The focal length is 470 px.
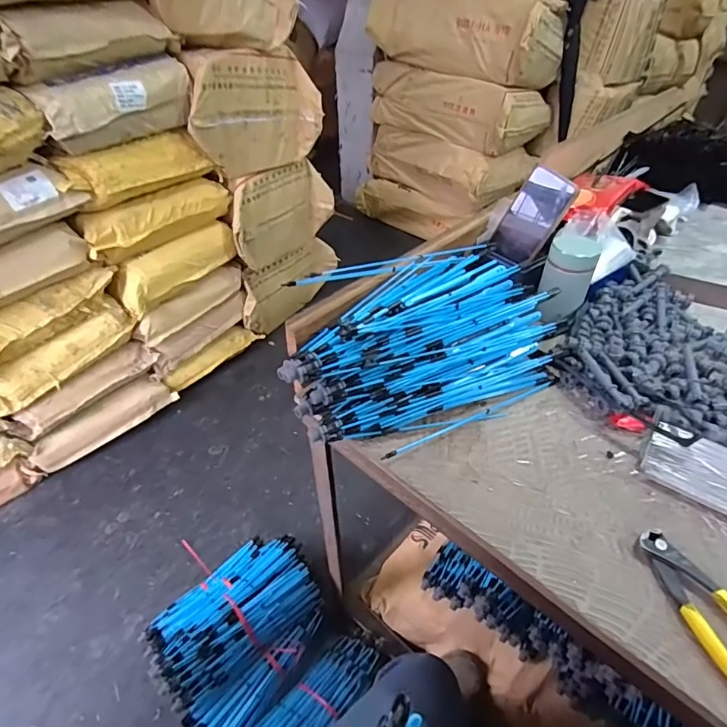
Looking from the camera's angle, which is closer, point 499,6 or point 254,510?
point 254,510

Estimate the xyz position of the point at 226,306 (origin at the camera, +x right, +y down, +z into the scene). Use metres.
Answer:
(-0.454, -0.190, 1.545)

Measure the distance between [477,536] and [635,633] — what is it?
0.459 ft

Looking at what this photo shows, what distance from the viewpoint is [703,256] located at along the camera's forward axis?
800 millimetres

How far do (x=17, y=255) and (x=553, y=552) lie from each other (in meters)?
1.238

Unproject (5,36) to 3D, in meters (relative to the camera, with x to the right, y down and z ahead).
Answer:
(-0.698, -0.639, 0.909)

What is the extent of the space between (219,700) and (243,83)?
140.9cm

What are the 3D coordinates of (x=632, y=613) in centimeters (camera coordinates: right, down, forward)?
(22.5, 20.9, 39.0)

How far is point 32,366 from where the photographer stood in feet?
3.941

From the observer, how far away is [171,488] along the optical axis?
1324 mm

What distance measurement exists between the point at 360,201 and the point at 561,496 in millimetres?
2130

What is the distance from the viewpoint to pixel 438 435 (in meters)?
0.526

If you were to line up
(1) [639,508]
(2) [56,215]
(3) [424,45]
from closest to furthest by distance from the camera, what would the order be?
(1) [639,508], (2) [56,215], (3) [424,45]

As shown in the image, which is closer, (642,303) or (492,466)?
(492,466)

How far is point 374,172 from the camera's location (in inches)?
91.54

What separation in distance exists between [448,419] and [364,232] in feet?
6.845

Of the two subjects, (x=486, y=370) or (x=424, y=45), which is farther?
(x=424, y=45)

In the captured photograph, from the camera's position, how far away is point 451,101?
6.153ft

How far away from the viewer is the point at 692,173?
2.941 ft

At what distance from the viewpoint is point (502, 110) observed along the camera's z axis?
1782 millimetres

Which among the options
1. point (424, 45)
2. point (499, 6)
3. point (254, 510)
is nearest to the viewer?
point (254, 510)

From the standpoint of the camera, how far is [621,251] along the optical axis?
27.30 inches

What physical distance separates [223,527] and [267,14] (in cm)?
134.0
